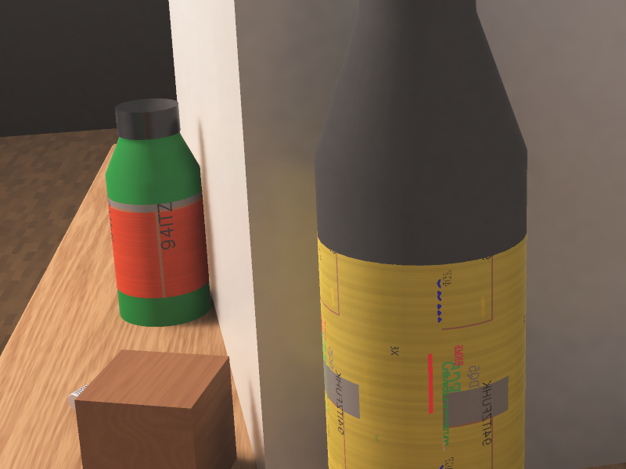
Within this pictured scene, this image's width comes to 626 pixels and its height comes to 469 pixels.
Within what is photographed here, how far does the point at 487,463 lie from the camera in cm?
34.5

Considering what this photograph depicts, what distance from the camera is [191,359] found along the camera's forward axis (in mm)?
446

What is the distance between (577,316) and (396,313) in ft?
0.39

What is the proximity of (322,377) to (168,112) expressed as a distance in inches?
7.84

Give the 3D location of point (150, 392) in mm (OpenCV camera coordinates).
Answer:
(-57, 55, 422)

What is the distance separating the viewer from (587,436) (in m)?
0.44

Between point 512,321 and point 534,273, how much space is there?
79 mm

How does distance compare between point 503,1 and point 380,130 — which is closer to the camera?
point 380,130

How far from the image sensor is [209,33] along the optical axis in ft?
1.55

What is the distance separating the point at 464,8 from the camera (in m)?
0.32

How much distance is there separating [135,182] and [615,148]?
243 mm

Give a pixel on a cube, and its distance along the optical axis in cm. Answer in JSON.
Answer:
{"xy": [158, 413], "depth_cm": 41.2}

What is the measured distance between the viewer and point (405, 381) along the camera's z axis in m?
0.33

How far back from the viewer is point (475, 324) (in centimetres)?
32.9

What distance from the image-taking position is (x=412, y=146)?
0.31m

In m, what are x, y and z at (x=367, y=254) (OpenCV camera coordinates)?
(0.015, 0.005, 0.325)

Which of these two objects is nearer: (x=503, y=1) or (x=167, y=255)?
(x=503, y=1)

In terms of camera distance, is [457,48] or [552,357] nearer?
[457,48]
